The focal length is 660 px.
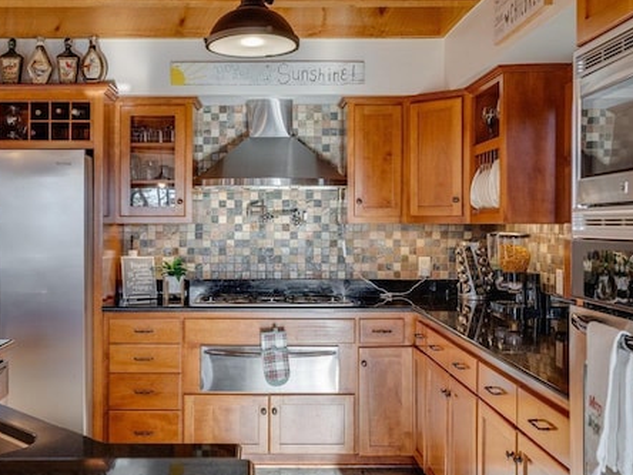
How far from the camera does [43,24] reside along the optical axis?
404 centimetres

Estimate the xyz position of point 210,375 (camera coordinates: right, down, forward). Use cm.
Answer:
(-62, 80, 380)

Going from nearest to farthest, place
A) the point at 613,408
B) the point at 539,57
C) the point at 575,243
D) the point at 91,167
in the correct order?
1. the point at 613,408
2. the point at 575,243
3. the point at 539,57
4. the point at 91,167

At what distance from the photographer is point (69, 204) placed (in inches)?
144

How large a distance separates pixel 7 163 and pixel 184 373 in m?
1.56

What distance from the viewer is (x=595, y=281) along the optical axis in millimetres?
1687

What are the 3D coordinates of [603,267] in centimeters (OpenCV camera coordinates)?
(69, 7, 165)

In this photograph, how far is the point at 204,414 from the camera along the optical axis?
3801mm

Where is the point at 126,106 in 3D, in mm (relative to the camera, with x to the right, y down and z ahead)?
(-1180, -812, 4072)

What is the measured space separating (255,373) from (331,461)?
2.26 feet

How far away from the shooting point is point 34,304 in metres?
3.65

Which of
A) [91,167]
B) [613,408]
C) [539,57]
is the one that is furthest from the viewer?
[91,167]

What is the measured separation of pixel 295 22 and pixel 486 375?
8.52ft

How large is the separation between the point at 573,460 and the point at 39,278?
294 centimetres

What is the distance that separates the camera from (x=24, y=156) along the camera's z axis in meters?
3.67

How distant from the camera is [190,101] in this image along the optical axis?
4.09 m

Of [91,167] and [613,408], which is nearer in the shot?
[613,408]

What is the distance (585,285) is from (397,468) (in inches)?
96.7

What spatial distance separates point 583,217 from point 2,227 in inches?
122

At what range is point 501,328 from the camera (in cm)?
300

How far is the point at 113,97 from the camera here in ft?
13.1

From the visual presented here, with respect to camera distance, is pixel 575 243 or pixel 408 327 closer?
pixel 575 243
